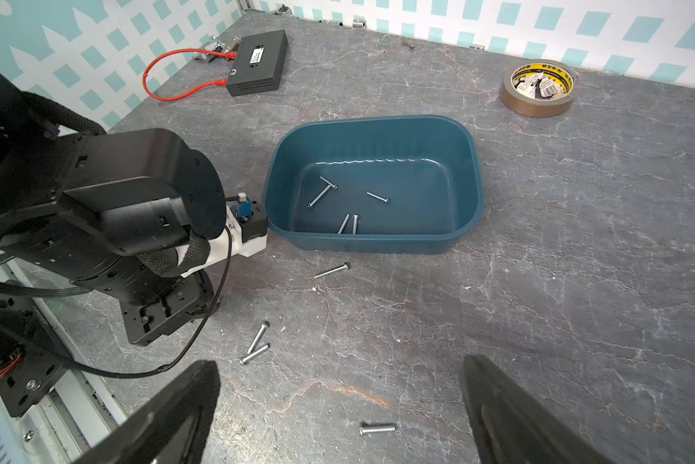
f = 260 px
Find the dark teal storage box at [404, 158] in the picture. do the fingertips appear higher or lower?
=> lower
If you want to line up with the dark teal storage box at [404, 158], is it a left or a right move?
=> right
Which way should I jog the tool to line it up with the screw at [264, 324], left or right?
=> left
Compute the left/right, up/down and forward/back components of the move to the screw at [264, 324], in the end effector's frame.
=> left 9.0 cm, then down 14.4 cm, then forward 16.9 cm
